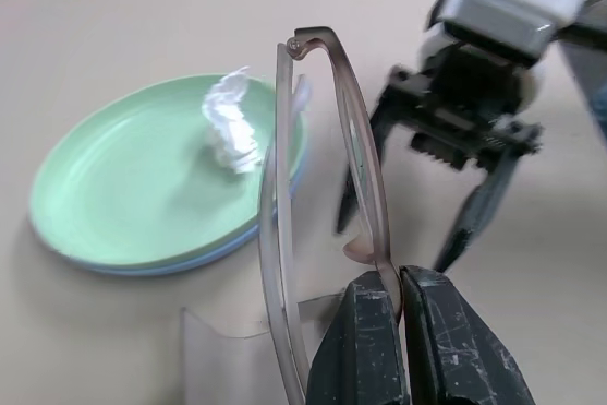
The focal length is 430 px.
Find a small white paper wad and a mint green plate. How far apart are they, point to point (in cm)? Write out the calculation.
Small white paper wad: pixel (231, 126), depth ≈ 29.2 cm
Mint green plate: pixel (120, 190), depth ≈ 31.6 cm
Difference across the image ≈ 9.8 cm
Depth difference = 31.6 - 29.2 = 2.4 cm
Distance = √(difference across the image² + depth difference²) = √(9.8² + 2.4²) = 10.1 cm
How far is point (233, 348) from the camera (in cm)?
24.2
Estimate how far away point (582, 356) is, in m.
0.237
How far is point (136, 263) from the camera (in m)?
0.255
